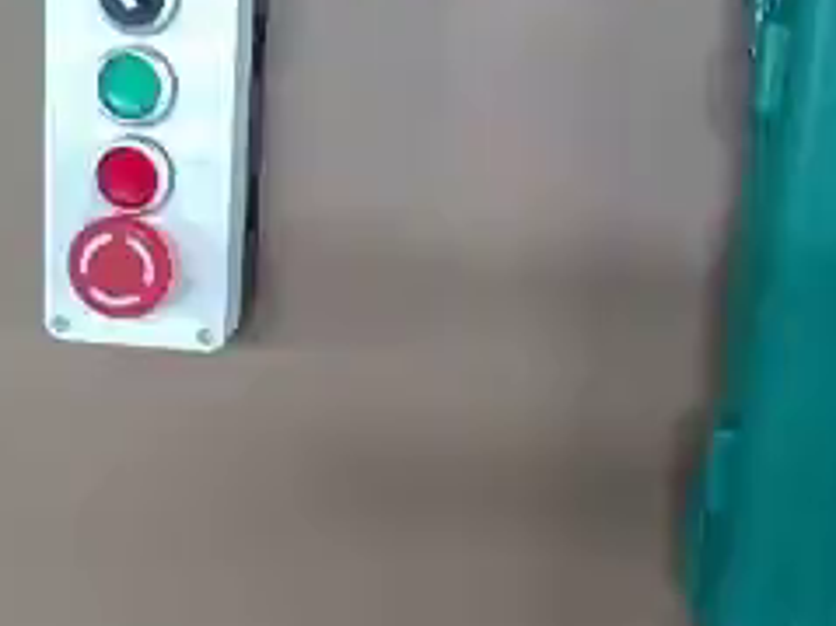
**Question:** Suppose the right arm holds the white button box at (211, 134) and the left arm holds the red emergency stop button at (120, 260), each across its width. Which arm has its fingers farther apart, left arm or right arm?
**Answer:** right arm

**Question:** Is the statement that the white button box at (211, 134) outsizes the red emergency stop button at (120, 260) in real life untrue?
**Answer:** no

